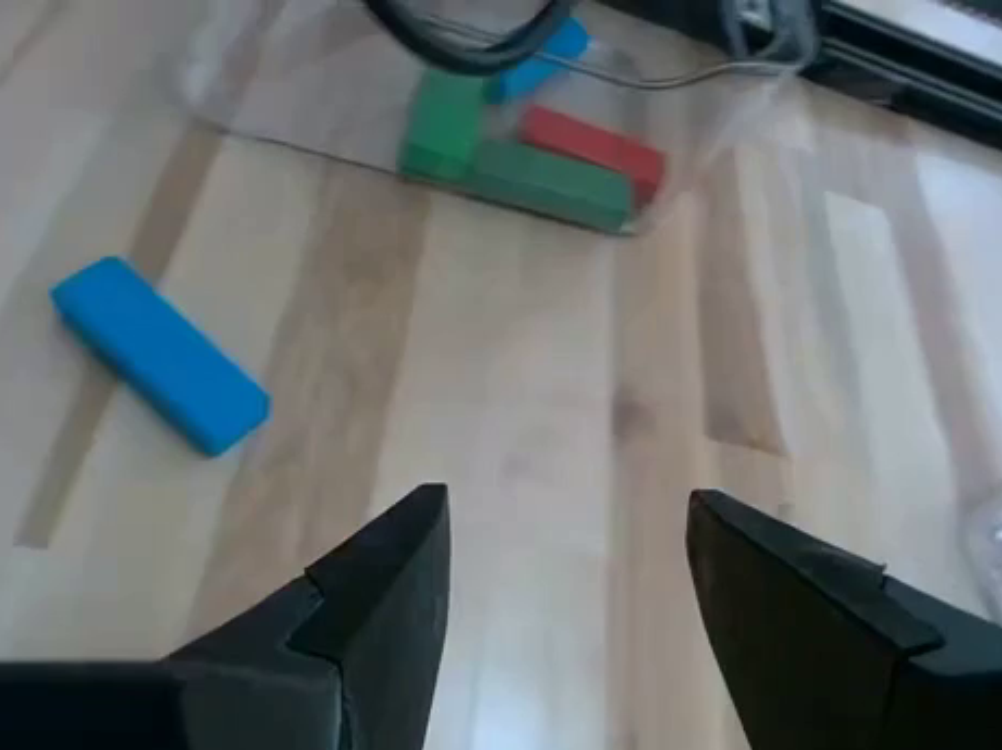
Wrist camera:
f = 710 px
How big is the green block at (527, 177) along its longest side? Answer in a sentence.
The estimate for the length of the green block at (527, 177) is 0.077 meters.
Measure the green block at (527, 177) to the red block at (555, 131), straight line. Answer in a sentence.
Going straight from the green block at (527, 177) to the red block at (555, 131) covers 0.034 meters.
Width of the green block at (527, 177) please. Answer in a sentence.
The breadth of the green block at (527, 177) is about 0.028 meters.
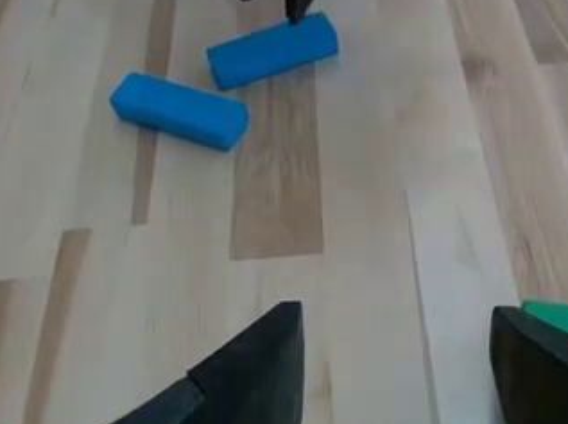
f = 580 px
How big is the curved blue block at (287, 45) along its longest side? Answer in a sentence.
The estimate for the length of the curved blue block at (287, 45) is 0.076 meters.
